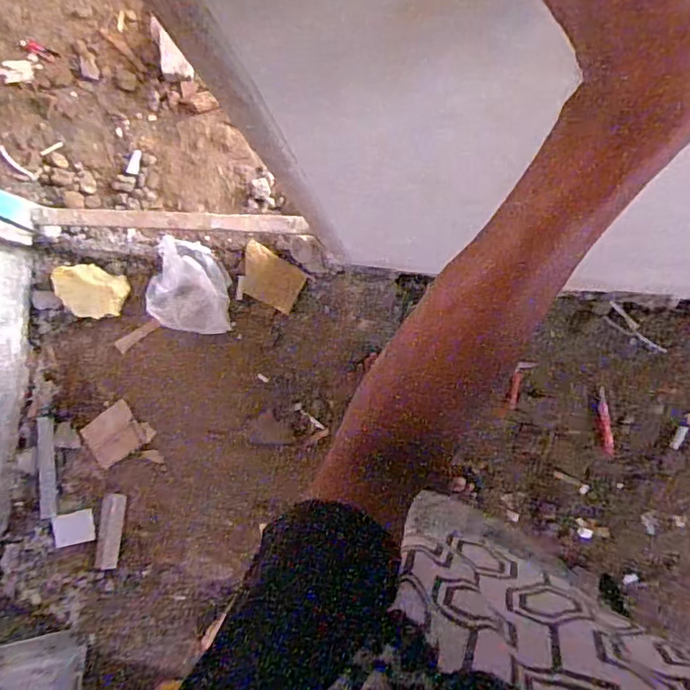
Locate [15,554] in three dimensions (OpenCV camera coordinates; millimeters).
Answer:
(-796, 507, 1344)

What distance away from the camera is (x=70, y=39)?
1.467 metres

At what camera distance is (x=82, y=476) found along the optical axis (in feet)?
4.501

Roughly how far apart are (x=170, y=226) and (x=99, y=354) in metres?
0.387

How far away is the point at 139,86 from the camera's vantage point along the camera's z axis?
1457 millimetres

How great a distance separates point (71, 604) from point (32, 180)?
3.533 feet

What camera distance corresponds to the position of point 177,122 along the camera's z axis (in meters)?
1.443

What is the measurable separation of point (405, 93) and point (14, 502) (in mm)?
1369

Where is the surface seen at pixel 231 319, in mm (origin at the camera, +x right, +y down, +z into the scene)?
(-293, -67, 1441)

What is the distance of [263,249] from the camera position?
1.359 metres

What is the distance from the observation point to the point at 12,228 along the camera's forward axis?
1.241 meters

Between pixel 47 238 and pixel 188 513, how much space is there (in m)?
0.776

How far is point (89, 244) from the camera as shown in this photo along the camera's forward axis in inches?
54.50

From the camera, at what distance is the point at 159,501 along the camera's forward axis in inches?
56.40

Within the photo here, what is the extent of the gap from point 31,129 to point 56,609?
121.6cm

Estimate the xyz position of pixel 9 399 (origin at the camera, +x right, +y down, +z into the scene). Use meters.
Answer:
(-0.804, 0.130, 1.336)

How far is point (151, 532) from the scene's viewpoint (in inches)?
56.81

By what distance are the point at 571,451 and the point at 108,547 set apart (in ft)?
4.377
